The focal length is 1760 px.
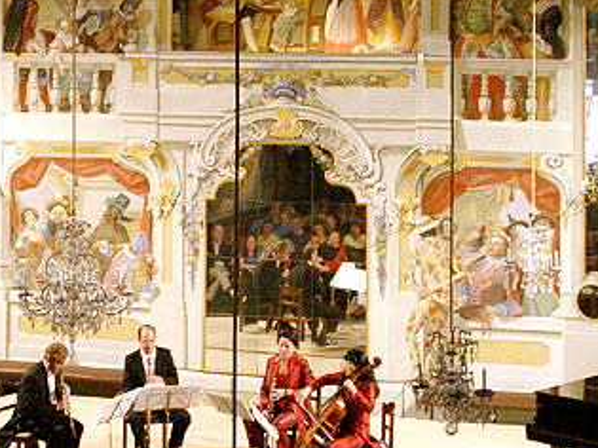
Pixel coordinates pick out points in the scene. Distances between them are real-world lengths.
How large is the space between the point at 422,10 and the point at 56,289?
492 cm

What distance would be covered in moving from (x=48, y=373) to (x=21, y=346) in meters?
3.53

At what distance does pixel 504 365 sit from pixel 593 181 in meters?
1.87

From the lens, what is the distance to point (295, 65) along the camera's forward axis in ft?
54.2

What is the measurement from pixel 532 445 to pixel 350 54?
13.2ft

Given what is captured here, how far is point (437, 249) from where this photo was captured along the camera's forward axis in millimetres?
16410

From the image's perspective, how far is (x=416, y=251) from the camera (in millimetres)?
16462

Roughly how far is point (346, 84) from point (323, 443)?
4459 millimetres

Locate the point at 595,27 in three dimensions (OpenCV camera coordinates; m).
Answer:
(2.65, -1.76, 15.97)

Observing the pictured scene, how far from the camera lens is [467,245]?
53.7ft

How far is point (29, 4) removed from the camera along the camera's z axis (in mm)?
17072

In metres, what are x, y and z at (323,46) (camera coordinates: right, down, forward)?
(0.23, -1.68, 16.73)

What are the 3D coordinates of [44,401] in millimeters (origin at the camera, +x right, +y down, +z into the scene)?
(-1971, 1377, 13583)

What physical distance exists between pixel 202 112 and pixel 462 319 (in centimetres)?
312

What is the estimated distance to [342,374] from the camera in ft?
43.6

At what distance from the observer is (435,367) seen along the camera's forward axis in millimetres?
11950

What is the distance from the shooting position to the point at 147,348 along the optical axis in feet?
47.4

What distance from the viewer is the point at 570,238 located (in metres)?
16.1
